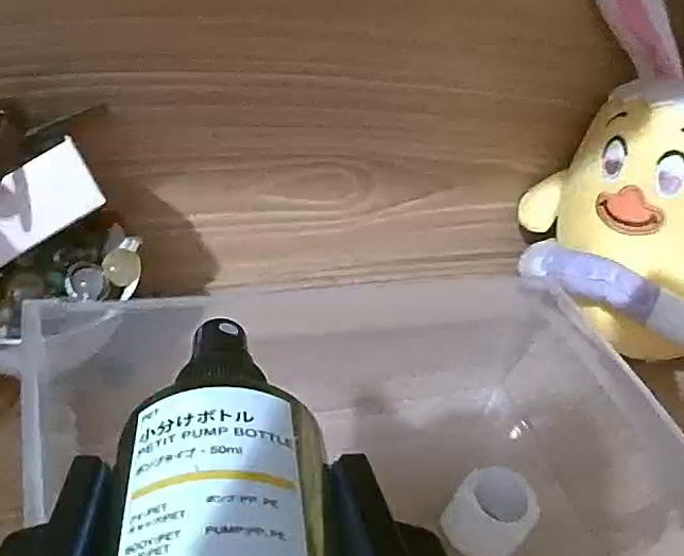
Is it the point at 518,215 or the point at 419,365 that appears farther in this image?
the point at 518,215

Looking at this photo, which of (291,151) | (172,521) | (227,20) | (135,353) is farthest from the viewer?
(291,151)

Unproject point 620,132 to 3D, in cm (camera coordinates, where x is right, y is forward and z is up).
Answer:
(18.0, 38.4, 9.2)

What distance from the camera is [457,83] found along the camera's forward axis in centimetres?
39.5

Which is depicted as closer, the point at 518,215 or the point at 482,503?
the point at 482,503

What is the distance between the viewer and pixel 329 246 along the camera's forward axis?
0.425 meters

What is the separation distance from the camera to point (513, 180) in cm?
46.0

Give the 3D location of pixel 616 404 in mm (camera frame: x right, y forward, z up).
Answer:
(131, 285, -57)

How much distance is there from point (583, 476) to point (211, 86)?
27.8cm

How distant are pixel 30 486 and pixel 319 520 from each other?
0.114 meters

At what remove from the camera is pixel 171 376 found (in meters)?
0.274

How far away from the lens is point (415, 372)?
335mm

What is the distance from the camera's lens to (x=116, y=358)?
259 millimetres

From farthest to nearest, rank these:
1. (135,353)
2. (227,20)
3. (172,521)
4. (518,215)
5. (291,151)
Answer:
(518,215) → (291,151) → (227,20) → (135,353) → (172,521)

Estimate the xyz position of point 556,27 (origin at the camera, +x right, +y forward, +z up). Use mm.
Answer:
(147, 398, 165)

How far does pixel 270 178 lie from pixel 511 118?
0.172 metres

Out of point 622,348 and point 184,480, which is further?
point 622,348

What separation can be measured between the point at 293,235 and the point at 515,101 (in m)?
0.175

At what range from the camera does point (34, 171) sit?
0.249 meters

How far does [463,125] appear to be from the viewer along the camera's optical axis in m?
0.415

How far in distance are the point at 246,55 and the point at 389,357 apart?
0.566 feet

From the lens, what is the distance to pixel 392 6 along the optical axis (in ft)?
1.142

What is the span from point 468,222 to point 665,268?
6.05 inches
